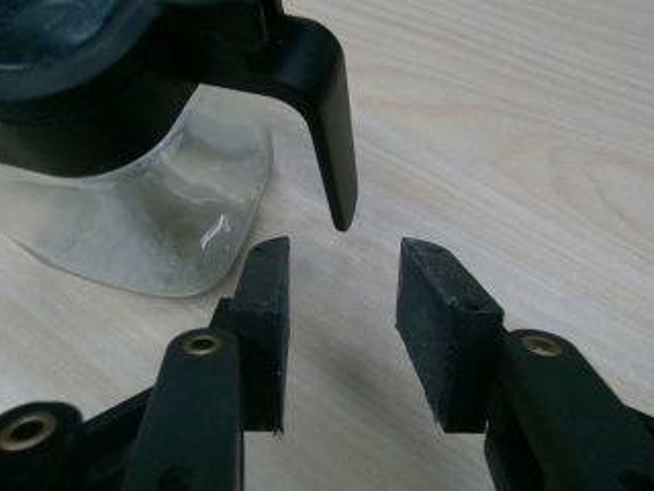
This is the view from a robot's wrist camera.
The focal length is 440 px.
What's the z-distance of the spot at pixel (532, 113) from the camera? 17.6 cm
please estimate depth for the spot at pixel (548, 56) 19.2 cm
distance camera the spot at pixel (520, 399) 6.4 cm
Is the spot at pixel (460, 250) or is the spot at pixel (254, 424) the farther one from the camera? the spot at pixel (460, 250)
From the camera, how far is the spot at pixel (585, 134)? 17.1 cm
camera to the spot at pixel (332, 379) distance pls 12.7 cm
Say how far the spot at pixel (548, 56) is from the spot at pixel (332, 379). 16.4 cm
